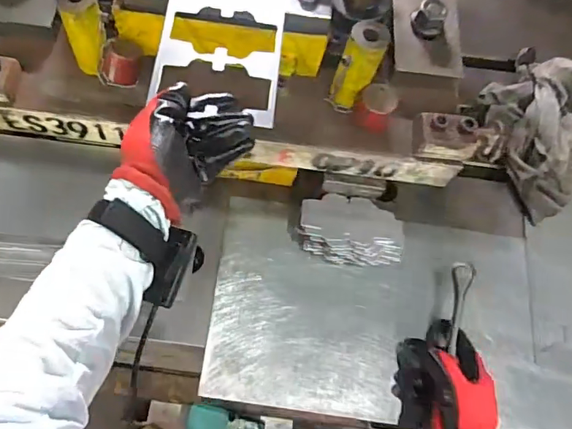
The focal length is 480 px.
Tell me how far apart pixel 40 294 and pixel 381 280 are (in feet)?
1.47

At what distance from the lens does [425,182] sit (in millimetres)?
606

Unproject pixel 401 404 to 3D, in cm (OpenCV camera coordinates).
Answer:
(13.4, 22.5, 58.5)

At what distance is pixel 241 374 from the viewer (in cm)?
56.3

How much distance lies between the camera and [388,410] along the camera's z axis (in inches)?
22.94

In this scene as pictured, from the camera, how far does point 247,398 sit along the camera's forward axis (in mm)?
557

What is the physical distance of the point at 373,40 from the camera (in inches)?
19.89

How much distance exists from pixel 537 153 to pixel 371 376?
403mm

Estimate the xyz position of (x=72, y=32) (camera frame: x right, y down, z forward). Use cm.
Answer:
(-22.9, -19.4, 49.9)

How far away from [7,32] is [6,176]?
17.5 centimetres

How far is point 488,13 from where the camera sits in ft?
3.21

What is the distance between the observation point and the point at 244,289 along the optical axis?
0.61m

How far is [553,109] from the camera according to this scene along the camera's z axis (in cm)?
71.5

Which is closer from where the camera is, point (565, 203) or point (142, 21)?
point (142, 21)

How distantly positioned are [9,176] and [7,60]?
130 mm

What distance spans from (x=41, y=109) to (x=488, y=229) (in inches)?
23.87

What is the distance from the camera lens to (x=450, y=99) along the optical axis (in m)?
0.62

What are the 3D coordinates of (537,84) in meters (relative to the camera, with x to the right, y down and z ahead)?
(0.361, -0.188, 0.752)

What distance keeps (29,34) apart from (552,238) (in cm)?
73.4

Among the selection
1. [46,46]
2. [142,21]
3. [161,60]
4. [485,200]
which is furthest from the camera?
[485,200]

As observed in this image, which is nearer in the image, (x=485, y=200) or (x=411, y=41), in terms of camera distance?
(x=411, y=41)

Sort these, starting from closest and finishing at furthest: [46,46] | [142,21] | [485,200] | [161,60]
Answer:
[161,60]
[142,21]
[46,46]
[485,200]

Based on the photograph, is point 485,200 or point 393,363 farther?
point 485,200
